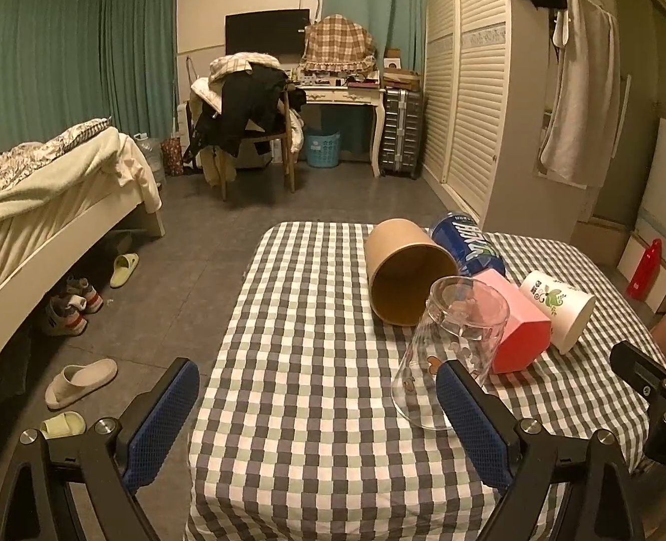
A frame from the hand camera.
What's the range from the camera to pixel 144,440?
5.9 cm

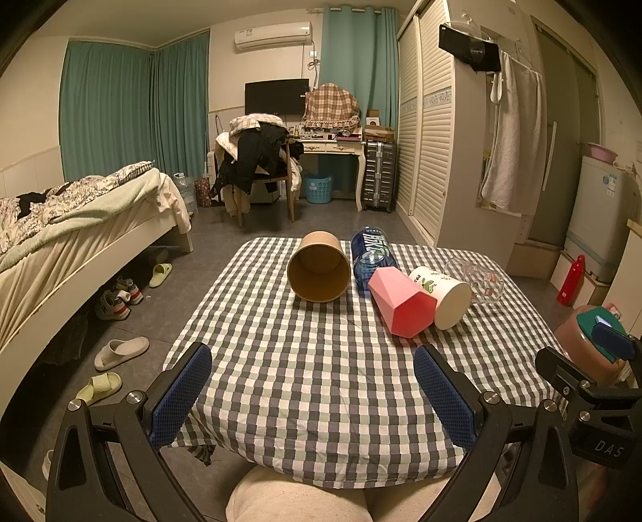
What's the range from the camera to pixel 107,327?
92.8 cm

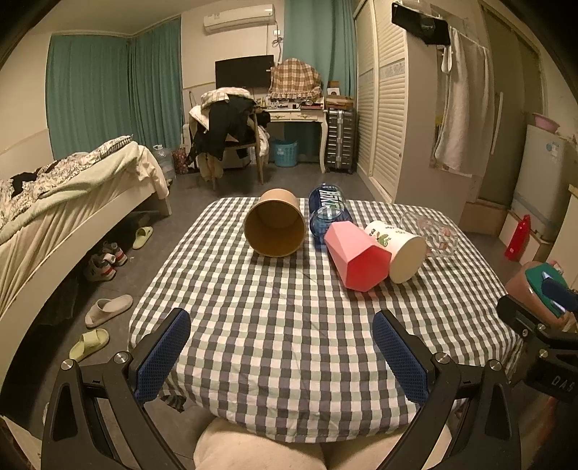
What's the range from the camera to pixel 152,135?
270.6 cm

